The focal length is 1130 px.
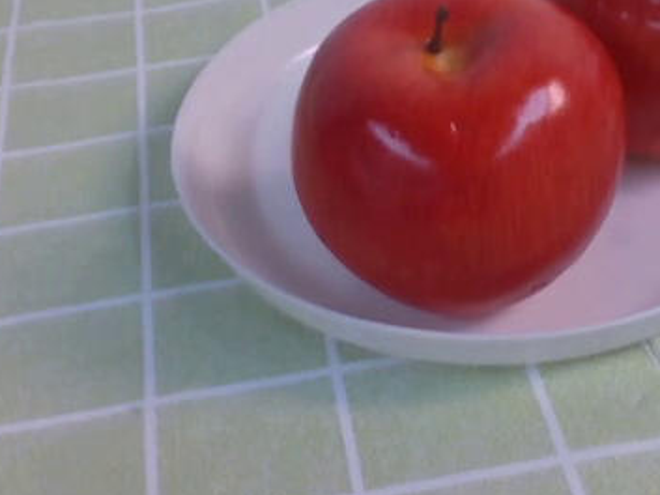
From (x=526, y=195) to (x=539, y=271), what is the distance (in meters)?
0.024

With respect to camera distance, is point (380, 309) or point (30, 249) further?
point (30, 249)

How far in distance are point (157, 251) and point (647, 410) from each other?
5.71 inches

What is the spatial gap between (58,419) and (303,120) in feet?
0.323

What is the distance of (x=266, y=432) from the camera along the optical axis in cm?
27.7

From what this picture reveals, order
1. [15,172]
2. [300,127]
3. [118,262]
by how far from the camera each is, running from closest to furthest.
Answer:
[300,127] < [118,262] < [15,172]

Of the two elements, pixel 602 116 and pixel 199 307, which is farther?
pixel 199 307

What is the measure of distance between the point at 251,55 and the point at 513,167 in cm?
15.4

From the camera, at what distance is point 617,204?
0.321 m

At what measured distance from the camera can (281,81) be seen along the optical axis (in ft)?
1.244

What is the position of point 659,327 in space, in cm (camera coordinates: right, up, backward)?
(7.9, -1.9, -27.3)

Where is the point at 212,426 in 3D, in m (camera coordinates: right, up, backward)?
(-0.029, -0.045, -0.280)

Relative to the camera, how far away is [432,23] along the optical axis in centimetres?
26.6

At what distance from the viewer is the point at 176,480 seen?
10.60 inches

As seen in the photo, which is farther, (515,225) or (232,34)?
(232,34)

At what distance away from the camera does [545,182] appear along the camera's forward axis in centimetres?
25.0

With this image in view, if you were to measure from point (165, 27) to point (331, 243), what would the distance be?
0.604 ft

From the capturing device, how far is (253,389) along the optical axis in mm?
288

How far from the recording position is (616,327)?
0.266 meters

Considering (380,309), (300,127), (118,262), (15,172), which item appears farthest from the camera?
(15,172)

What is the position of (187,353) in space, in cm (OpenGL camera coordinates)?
(-3.8, -2.8, -30.0)

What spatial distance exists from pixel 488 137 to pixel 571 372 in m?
0.071

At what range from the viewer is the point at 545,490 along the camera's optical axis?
0.256 m
